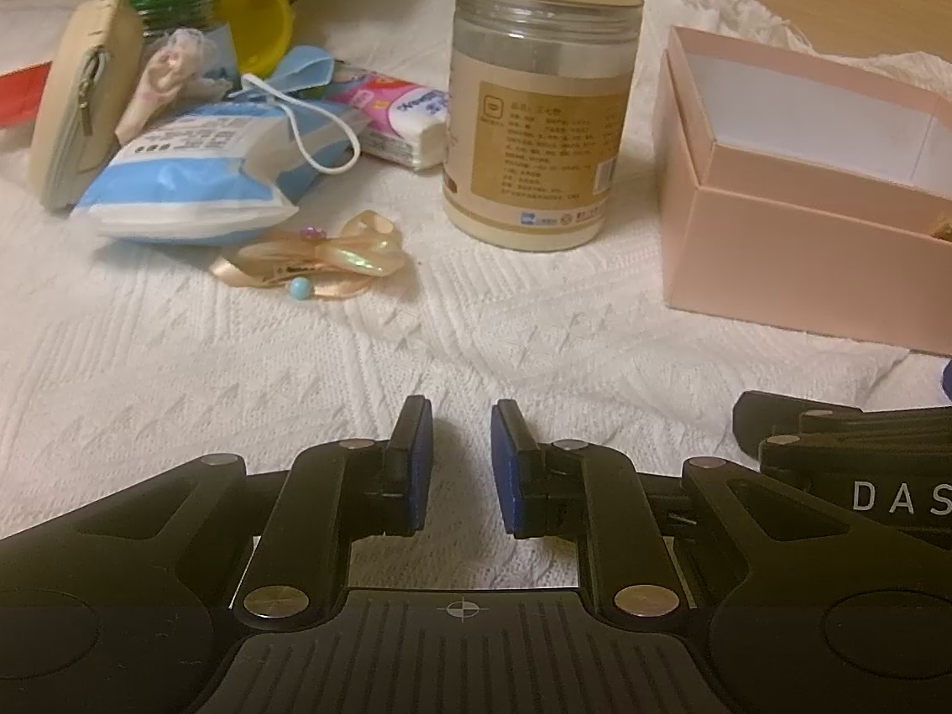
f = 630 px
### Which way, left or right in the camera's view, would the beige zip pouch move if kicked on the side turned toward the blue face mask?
left

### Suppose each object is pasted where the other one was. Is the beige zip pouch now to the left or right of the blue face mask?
right

